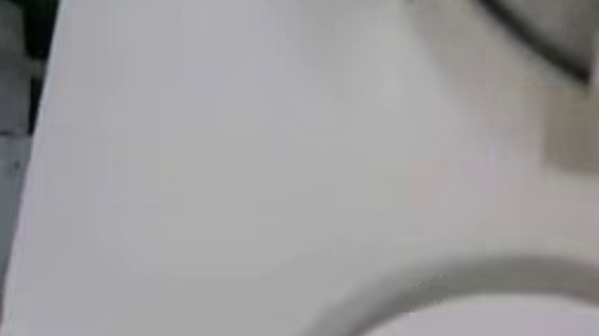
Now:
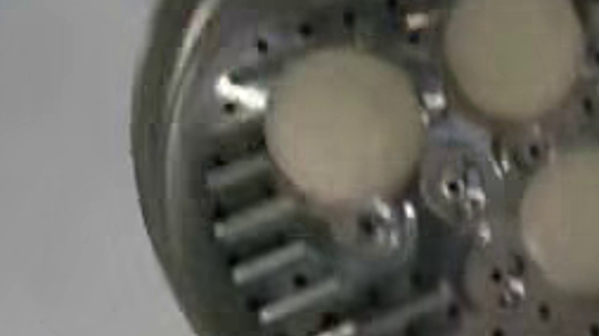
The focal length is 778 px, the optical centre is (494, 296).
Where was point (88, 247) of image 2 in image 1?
out of view
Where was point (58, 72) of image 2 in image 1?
out of view
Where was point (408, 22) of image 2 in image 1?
out of view
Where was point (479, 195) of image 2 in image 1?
out of view
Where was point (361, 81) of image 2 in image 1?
out of view
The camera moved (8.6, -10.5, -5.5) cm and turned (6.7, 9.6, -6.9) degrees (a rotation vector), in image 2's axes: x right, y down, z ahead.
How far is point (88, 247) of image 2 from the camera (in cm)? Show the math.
Same point in image 1: out of view, so can't triangulate
Depth by eye ≈ 48.3 cm
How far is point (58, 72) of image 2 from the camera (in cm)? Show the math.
Same point in image 1: out of view, so can't triangulate
Depth by eye ≈ 49.2 cm
